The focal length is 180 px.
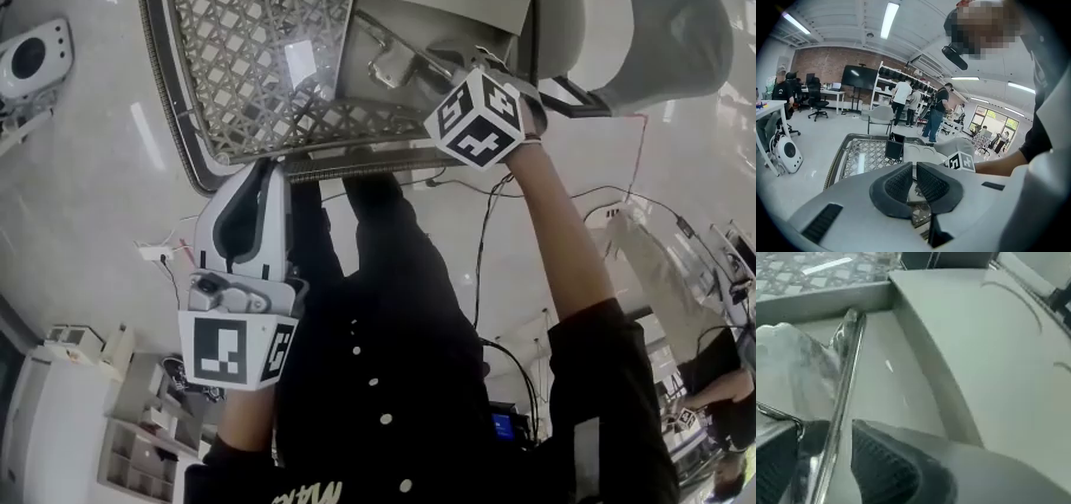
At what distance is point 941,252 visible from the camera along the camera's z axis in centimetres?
17.9

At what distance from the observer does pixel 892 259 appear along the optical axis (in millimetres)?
284

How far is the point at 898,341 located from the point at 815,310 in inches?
3.79

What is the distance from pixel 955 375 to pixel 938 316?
0.166ft

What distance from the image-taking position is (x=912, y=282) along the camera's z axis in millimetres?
158

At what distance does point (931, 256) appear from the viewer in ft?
0.609

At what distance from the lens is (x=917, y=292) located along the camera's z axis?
15.5 cm

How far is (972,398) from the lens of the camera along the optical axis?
0.428ft

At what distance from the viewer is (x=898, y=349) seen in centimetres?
18.0

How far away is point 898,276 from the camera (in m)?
0.158

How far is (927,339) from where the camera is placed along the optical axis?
5.78 inches

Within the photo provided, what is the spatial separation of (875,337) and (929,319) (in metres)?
0.061

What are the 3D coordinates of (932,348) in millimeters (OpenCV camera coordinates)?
(15, -22, 145)

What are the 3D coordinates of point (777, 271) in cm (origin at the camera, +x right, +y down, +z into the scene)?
(-19.7, -16.4, 18.3)

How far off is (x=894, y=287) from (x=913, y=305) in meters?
0.035

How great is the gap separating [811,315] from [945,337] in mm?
138

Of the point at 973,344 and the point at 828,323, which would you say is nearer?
the point at 973,344

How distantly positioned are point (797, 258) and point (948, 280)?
0.819 feet

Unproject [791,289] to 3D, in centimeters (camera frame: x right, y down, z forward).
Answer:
(-15.7, -12.0, 17.9)

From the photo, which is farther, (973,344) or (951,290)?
(951,290)
